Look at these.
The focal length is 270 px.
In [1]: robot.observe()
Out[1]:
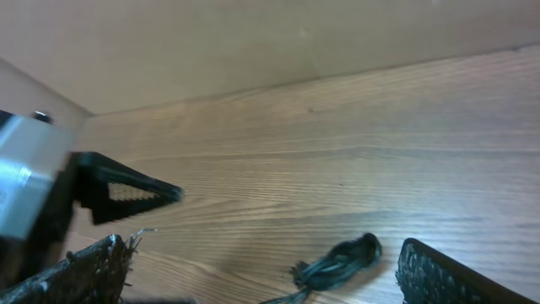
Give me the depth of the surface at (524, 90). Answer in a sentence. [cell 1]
Measured from the camera, the surface at (524, 90) is 368 mm away.
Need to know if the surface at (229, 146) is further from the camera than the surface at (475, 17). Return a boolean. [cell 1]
True
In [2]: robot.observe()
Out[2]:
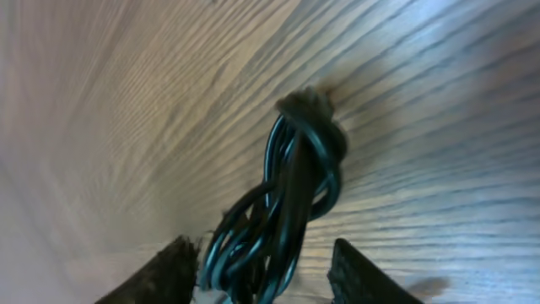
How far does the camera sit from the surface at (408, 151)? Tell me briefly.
The depth at the surface at (408, 151) is 143 mm.
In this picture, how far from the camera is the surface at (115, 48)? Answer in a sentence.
The distance from the camera to the surface at (115, 48) is 262 mm.
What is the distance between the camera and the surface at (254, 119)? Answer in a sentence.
From the lens, the surface at (254, 119) is about 195 mm away.
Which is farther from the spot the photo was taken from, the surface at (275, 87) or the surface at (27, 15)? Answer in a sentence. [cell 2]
Of the pair the surface at (275, 87) and the surface at (27, 15), the one farther out is the surface at (27, 15).
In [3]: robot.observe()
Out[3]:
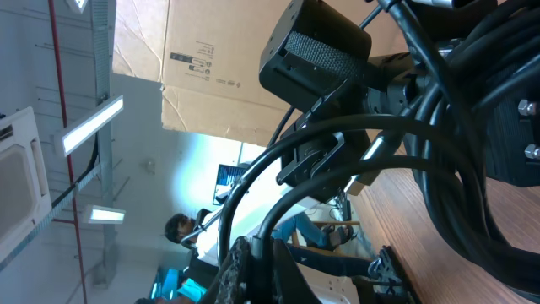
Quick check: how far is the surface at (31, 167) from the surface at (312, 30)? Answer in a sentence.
The 3D distance between the surface at (31, 167) and the surface at (312, 30) comes to 2706 mm.
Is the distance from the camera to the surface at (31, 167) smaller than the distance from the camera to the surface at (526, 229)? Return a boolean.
False
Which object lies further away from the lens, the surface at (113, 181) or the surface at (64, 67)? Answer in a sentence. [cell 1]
Of the surface at (113, 181) and the surface at (64, 67), the more remote from the camera is the surface at (64, 67).
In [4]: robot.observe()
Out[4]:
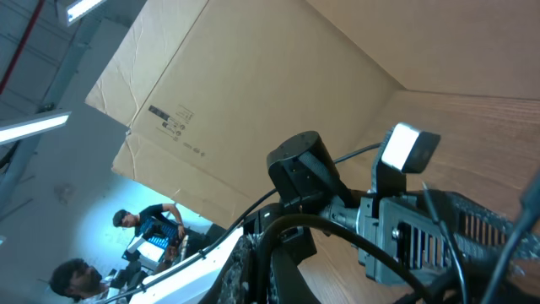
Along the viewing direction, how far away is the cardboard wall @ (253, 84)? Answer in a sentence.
The picture puts the cardboard wall @ (253, 84) at a depth of 888 mm.
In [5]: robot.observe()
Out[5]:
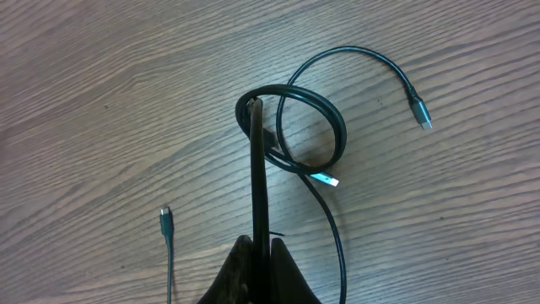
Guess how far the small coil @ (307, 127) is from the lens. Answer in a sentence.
The distance between the lens and the small coil @ (307, 127) is 279 mm.
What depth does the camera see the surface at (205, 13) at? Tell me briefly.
The surface at (205, 13) is at a depth of 285 mm.
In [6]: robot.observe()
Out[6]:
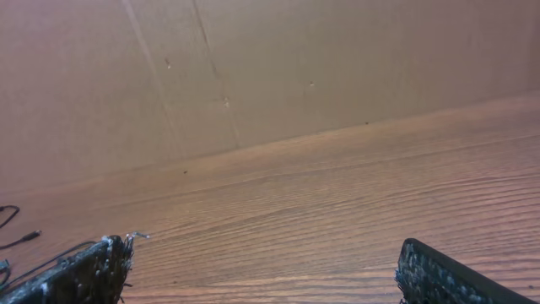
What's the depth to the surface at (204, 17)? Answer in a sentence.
The estimated depth of the surface at (204, 17) from the camera is 544 mm.
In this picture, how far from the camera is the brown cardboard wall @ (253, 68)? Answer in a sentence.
Looking through the camera, the brown cardboard wall @ (253, 68) is about 578 mm away.
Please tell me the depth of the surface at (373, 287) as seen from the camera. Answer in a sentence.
Looking through the camera, the surface at (373, 287) is about 265 mm away.
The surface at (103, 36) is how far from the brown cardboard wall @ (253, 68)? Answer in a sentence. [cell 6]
The actual distance between the brown cardboard wall @ (253, 68) and the surface at (103, 36) is close to 329 mm.
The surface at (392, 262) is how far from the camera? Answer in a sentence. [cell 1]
The surface at (392, 262) appears at a camera distance of 352 mm.
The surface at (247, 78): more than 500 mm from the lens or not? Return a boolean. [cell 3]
True
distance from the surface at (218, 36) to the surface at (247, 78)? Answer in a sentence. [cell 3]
The distance from the surface at (218, 36) to the surface at (247, 78) is 150 mm.
